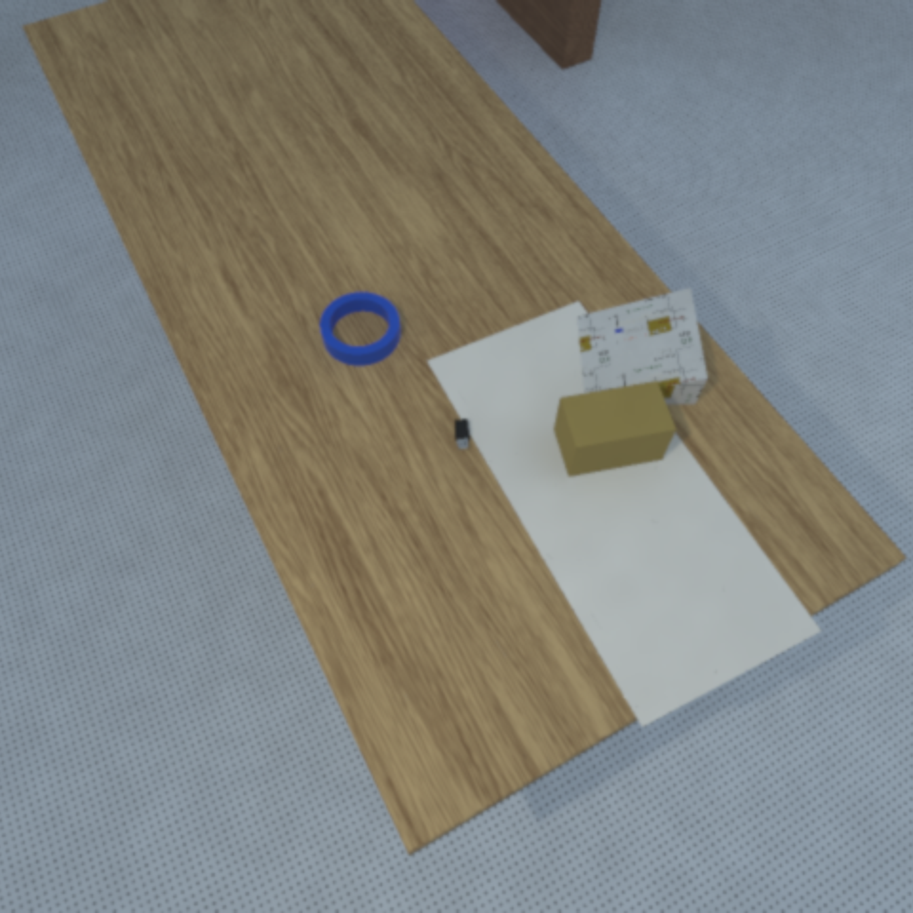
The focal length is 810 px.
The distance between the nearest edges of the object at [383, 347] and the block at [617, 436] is 228 mm.
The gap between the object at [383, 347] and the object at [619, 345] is 229 mm.
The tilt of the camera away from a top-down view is 30 deg.
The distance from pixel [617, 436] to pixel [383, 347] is 312 mm.
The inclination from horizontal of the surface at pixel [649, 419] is 0 deg.
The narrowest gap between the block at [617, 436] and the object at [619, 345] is 12 mm.
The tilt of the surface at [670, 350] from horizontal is 23 deg.
